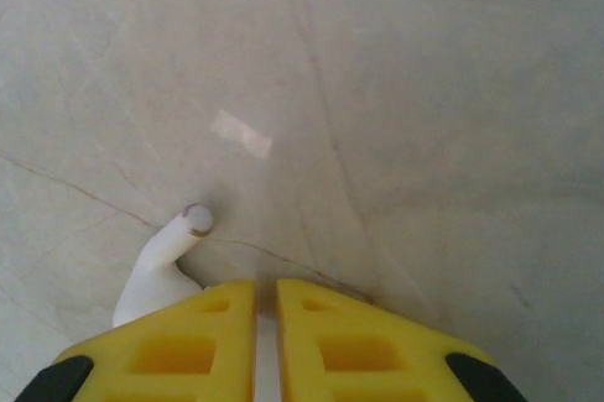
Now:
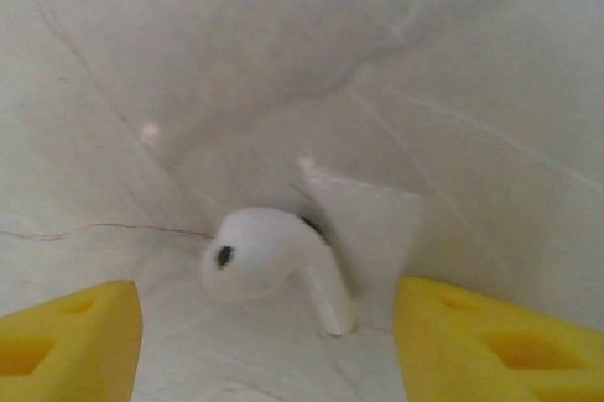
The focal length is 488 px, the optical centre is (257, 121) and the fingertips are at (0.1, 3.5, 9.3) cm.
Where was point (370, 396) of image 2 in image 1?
out of view
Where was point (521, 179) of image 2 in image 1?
out of view
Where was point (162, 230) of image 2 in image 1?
[320, 276]
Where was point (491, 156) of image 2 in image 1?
out of view
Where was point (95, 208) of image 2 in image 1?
[251, 226]
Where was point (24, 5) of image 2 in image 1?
out of view
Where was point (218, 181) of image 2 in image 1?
[420, 250]
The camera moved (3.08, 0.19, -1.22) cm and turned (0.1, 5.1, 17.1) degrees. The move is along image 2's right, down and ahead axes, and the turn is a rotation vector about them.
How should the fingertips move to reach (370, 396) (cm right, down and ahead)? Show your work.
Same point in image 1: out of view, so can't triangulate
Estimated depth ≈ 10.8 cm
Right of the camera = (x - centre x) · depth / focal length = (370 - 257) · 10.8 / 488 = 2.5 cm
Down from the camera = (y - centre y) · depth / focal length = (396 - 121) · 10.8 / 488 = 6.1 cm
From the fingertips = (right, down, depth) - fingertips = (2.5, 6.1, 10.8) - (0.1, 3.5, 9.3) = (2.4, 2.6, 1.5) cm
Between the fingers? no
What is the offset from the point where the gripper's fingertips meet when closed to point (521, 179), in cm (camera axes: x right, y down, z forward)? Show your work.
Same point in image 1: out of view, so can't triangulate
Estimated depth ≈ 7.6 cm
Right of the camera = (x - centre x) · depth / focal length = (521 - 257) · 7.6 / 488 = 4.1 cm
Down from the camera = (y - centre y) · depth / focal length = (179 - 121) · 7.6 / 488 = 0.9 cm
From the fingertips = (right, down, depth) - fingertips = (4.1, 0.9, 7.6) - (0.1, 3.5, 9.3) = (4.0, -2.6, -1.7) cm
Between the fingers? no
